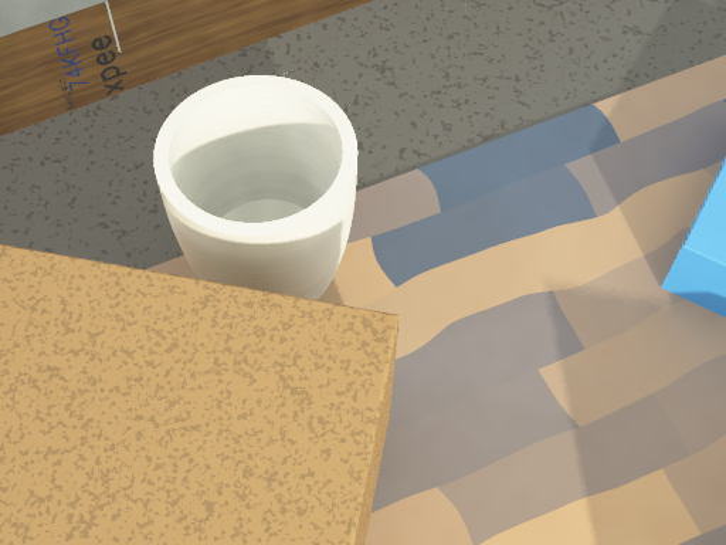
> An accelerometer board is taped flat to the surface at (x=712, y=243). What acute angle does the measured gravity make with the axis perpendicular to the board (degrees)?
approximately 0 deg
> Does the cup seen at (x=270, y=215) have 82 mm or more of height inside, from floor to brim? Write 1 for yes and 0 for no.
0
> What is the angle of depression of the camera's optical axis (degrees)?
approximately 58 deg
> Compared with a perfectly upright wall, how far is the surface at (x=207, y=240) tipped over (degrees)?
approximately 1 deg
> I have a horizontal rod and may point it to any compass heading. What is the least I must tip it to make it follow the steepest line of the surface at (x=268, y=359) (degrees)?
approximately 0 deg
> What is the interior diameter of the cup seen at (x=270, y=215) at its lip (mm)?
approximately 44 mm
